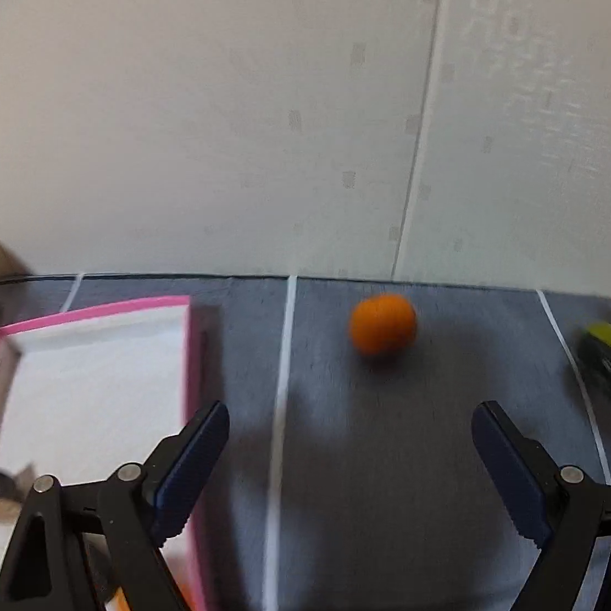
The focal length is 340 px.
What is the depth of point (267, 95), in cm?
14.6
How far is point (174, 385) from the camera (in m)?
0.175
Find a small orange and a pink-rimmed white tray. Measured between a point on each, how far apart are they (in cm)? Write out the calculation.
Small orange: at (383, 330), depth ≈ 17.6 cm
Pink-rimmed white tray: at (95, 381), depth ≈ 16.8 cm
Difference across the image ≈ 18.4 cm
Depth difference = 17.6 - 16.8 = 0.8 cm
Distance = √(difference across the image² + depth difference²) = √(18.4² + 0.8²) = 18.4 cm
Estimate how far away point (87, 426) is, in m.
0.148
